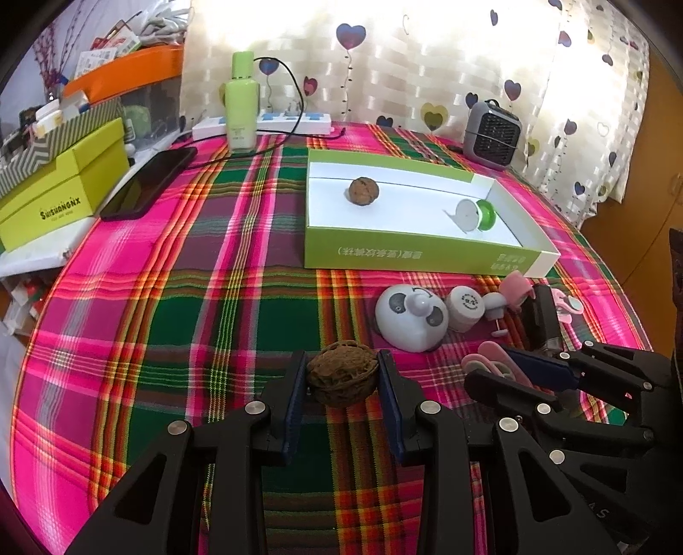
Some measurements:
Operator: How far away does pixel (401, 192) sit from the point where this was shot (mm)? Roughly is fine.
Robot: Approximately 273 millimetres
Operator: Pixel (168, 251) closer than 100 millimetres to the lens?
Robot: No
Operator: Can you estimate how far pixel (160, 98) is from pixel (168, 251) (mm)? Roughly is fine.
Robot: Approximately 435 millimetres
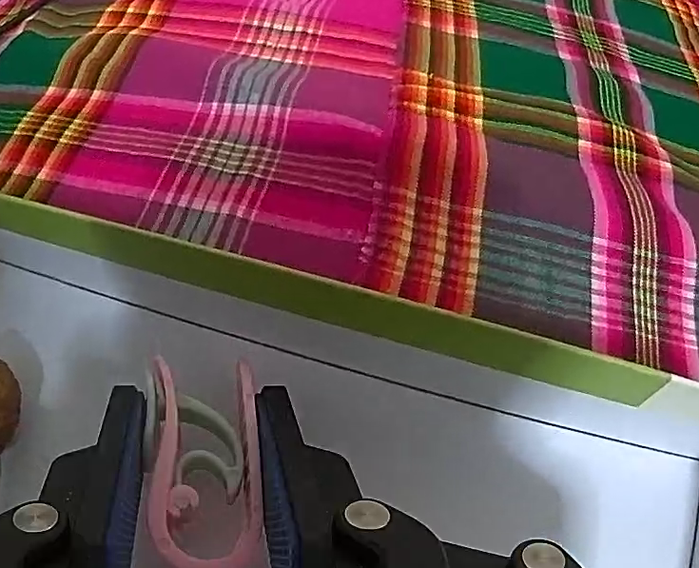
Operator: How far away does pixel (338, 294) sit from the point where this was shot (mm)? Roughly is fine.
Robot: Approximately 114 millimetres
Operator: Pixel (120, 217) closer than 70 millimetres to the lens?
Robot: No
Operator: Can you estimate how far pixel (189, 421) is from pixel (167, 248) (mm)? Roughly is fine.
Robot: Approximately 38 millimetres
